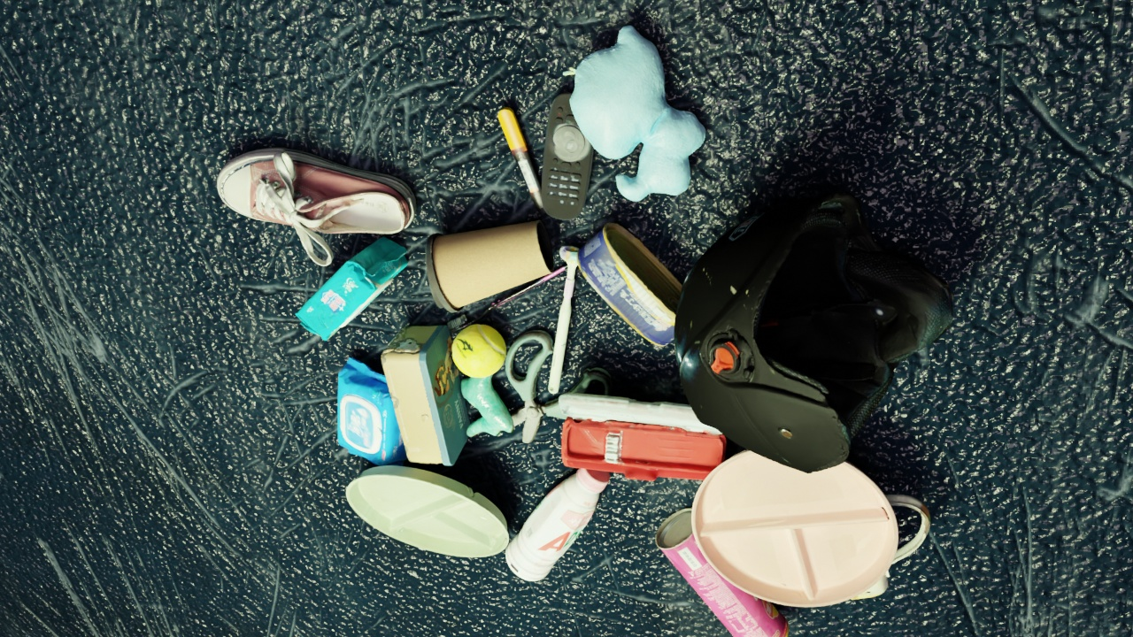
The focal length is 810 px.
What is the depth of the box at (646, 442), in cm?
97.3
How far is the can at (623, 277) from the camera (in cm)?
88.6
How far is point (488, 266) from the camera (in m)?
0.87
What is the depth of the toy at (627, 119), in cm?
81.1
